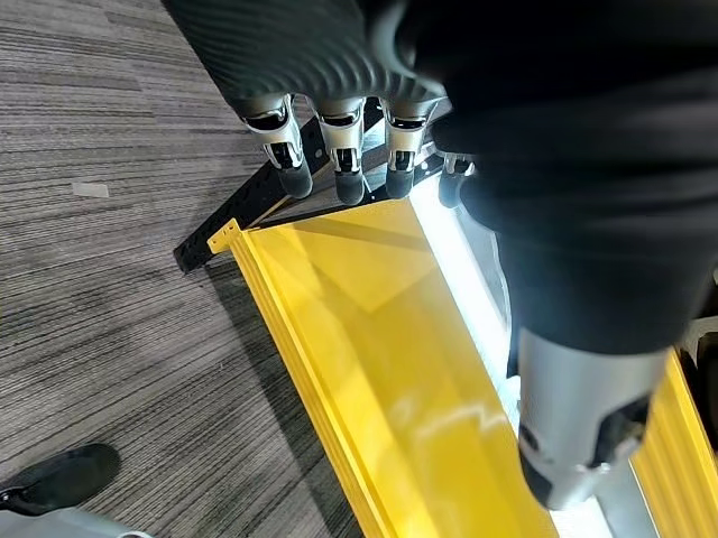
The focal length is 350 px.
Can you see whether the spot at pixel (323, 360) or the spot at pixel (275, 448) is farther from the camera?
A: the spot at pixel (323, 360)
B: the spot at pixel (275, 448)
B
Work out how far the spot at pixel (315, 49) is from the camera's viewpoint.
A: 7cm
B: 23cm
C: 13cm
A
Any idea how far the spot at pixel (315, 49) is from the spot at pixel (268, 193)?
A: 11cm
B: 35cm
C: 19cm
B
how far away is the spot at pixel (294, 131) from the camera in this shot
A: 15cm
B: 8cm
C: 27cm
A
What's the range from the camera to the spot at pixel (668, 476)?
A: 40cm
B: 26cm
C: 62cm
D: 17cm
B
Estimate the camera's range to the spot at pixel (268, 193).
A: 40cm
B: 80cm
A
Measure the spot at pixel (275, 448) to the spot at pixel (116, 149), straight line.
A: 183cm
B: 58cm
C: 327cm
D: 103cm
B
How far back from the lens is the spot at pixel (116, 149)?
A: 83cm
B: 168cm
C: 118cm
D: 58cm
D
